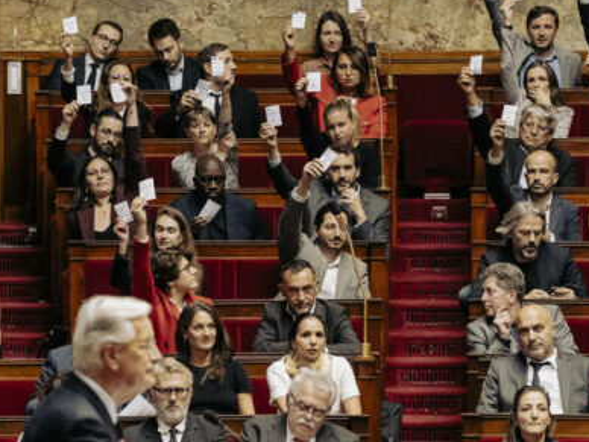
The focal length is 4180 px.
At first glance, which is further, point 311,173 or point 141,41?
point 141,41

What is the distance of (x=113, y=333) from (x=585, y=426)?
5968 mm

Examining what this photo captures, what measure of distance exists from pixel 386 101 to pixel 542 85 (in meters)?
1.08

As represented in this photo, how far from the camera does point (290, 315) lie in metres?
12.3

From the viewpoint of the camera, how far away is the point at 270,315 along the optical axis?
12.4 m

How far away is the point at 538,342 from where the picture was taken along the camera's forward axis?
1150cm

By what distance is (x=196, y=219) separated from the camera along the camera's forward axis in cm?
1374

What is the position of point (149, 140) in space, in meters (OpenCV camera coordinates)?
(-0.51, -0.28, 14.80)

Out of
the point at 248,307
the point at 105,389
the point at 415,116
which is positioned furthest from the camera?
the point at 415,116

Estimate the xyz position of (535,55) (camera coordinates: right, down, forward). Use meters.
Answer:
(0.92, -0.63, 16.01)

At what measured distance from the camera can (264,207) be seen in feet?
46.9

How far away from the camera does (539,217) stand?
13.0 metres

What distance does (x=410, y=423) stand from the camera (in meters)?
13.3

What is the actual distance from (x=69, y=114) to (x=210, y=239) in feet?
2.51

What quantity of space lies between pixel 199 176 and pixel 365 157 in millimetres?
935

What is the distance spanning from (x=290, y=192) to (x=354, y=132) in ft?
1.97

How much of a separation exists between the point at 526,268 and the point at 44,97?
353 cm

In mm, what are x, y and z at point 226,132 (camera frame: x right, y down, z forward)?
(-238, -310, 14732)

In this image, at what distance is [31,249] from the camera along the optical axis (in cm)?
1539

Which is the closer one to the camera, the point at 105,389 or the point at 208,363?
the point at 105,389

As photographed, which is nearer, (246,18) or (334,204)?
(334,204)

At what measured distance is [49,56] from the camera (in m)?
18.0

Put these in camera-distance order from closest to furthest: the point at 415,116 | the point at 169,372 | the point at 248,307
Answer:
the point at 169,372 → the point at 248,307 → the point at 415,116
